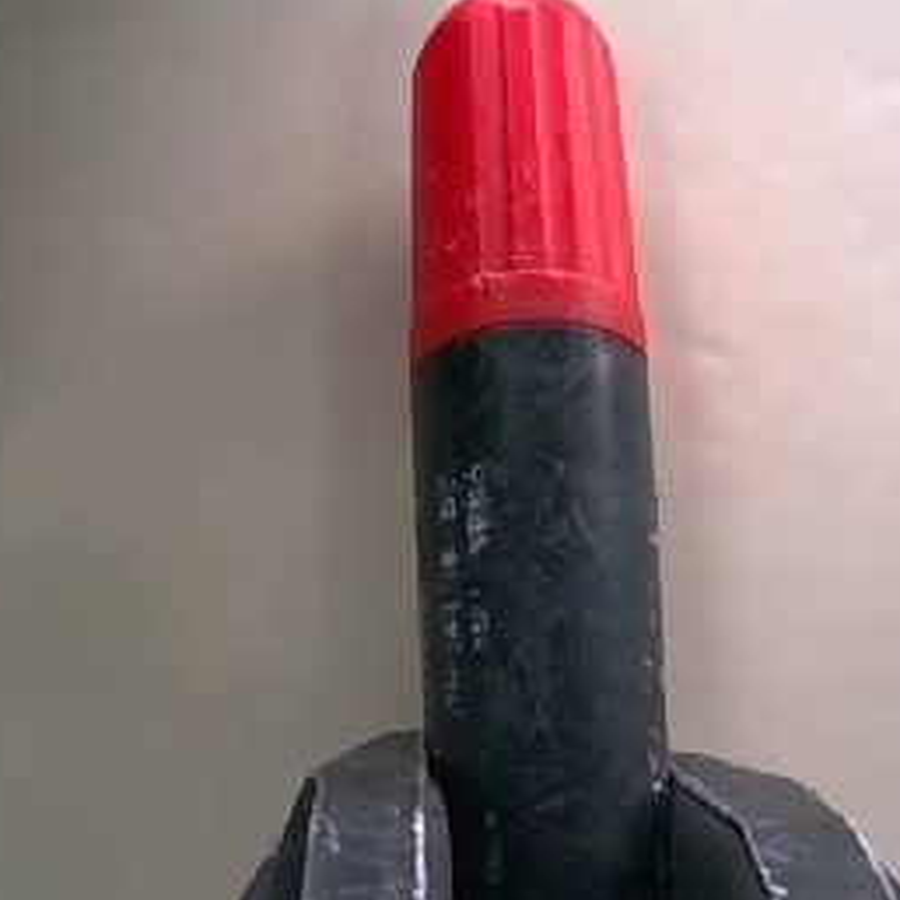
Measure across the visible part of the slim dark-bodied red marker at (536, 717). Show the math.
True size ≈ 1.6 cm
Endpoints: (428, 724), (662, 709)
Size in the image = √((662 - 428)² + (724 - 709)²) = 234 px
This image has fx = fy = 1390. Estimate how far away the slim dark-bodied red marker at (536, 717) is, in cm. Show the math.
Distance from the camera = focal length × true size / size in the image = 1390 × 1.6 / 234 = 9.5 cm
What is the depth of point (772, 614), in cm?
11.0
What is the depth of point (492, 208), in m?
0.101
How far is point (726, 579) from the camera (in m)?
0.111
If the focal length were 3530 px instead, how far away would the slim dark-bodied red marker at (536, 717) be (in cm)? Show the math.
Distance from the camera = focal length × true size / size in the image = 3530 × 1.6 / 234 = 24.1 cm
